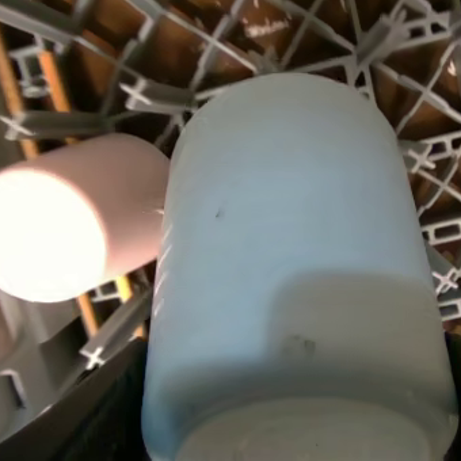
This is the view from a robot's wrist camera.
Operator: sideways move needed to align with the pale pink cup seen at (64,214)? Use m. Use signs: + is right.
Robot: -0.09
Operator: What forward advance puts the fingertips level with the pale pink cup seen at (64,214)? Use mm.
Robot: 80
